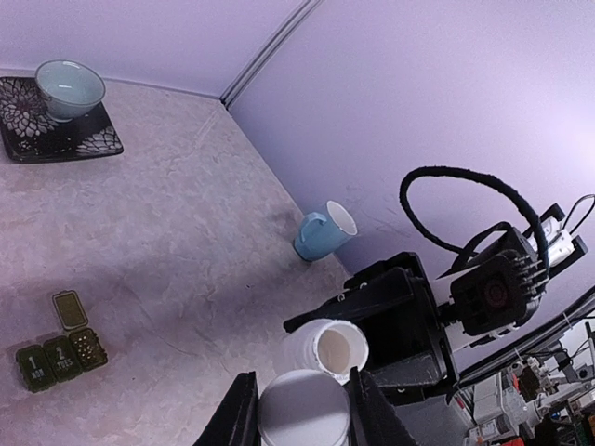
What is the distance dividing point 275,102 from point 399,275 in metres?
0.784

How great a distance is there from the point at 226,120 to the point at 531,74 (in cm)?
75.1

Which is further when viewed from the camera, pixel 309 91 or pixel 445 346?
pixel 309 91

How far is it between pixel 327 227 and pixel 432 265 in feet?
1.017

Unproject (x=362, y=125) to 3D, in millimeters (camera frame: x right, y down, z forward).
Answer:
(154, -237, 765)

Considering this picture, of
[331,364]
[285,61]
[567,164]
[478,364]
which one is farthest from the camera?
[285,61]

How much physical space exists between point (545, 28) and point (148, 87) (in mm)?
917

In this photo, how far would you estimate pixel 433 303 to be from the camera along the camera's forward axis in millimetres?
198

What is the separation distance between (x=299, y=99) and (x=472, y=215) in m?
0.525

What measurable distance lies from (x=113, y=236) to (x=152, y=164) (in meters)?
0.178

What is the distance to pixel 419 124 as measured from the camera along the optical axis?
697 mm

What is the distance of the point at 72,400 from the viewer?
225mm

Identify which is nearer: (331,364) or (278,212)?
(331,364)

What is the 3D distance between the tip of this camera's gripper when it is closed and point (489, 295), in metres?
0.113

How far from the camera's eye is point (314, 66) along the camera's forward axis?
31.45 inches

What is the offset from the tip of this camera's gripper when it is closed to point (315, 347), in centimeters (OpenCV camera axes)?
(0.5, -0.1, 2.9)

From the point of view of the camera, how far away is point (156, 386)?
29.9 cm

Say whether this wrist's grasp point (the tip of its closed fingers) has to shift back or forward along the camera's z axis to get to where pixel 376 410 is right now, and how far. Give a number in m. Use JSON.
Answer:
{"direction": "back", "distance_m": 0.025}

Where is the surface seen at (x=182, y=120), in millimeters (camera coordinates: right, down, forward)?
(-253, -226, 665)

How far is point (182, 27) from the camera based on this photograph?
1.992 feet

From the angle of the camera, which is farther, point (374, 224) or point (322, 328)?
point (374, 224)

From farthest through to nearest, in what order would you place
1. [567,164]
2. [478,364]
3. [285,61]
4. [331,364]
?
[285,61] → [478,364] → [567,164] → [331,364]

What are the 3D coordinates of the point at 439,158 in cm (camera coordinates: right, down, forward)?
(31.8, -14.7, 68.8)

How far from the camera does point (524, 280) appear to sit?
133 mm

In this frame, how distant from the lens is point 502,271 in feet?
0.469

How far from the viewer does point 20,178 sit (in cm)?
31.0

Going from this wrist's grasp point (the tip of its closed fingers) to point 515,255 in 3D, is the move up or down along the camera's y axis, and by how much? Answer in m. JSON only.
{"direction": "up", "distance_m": 0.035}
